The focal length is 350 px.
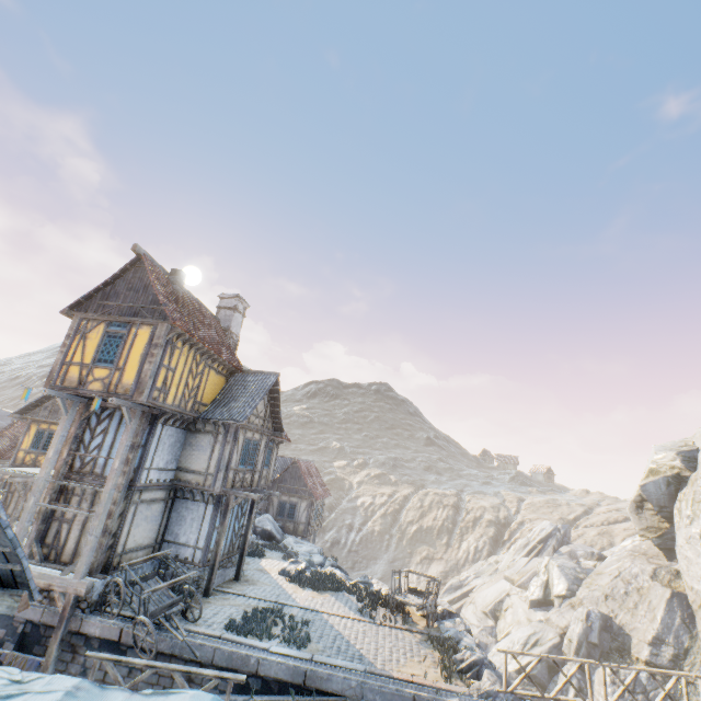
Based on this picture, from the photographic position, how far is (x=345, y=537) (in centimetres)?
5288

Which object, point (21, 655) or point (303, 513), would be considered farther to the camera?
point (303, 513)

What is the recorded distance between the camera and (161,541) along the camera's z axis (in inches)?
600

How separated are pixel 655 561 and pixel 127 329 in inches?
1586

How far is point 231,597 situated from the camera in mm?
14703

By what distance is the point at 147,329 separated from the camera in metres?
13.4

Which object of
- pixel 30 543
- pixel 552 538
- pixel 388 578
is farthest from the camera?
pixel 388 578

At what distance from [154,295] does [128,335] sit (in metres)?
1.89

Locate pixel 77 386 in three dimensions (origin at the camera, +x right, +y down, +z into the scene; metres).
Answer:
(-10.04, 1.31, 12.88)

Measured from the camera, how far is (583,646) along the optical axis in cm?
2509

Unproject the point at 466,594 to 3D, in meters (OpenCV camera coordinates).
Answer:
(13.40, 28.27, 40.66)

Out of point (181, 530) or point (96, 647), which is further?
point (181, 530)

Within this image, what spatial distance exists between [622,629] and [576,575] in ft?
22.9

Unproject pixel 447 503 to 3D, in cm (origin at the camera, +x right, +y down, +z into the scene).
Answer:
(1743, 2748, 6303)

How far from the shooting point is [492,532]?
174 feet

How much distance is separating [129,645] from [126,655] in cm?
26

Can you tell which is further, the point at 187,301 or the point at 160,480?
the point at 187,301

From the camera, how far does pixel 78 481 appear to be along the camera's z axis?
13.6m

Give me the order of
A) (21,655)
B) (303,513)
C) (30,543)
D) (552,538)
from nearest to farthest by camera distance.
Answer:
(21,655), (30,543), (303,513), (552,538)

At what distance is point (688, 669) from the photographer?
831 inches

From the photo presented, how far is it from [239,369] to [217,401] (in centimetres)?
225

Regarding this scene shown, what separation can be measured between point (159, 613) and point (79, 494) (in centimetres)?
559

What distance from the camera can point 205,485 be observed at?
15.3 meters
